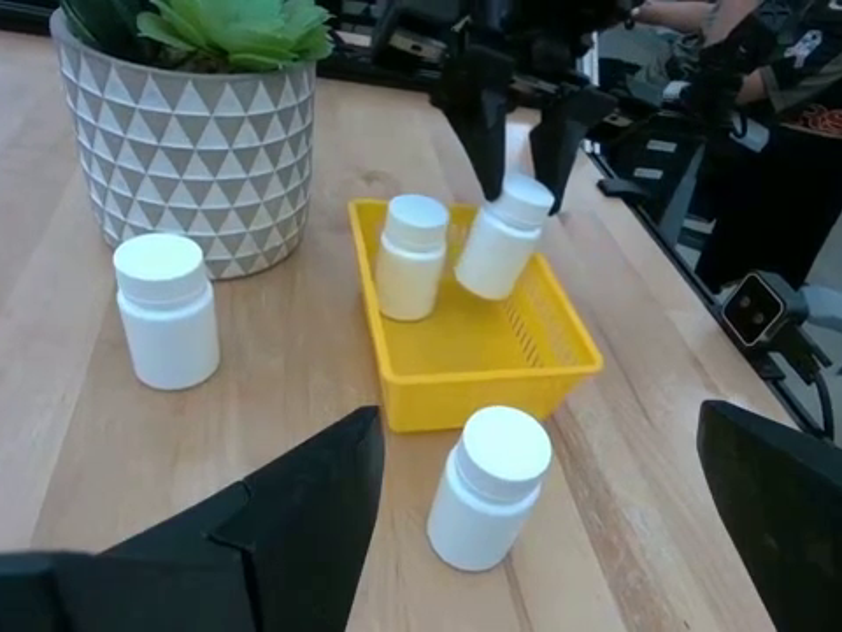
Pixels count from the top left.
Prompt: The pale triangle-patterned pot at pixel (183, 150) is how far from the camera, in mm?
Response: 292 mm from the camera.

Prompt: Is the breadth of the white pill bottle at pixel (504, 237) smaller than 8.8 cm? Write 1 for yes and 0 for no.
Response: 1

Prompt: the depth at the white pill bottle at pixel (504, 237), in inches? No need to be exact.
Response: The depth is 13 in.

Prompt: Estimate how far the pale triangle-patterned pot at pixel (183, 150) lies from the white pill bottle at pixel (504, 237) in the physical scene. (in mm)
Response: Estimated: 176 mm.

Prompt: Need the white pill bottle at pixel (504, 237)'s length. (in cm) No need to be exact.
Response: Estimated 8 cm.

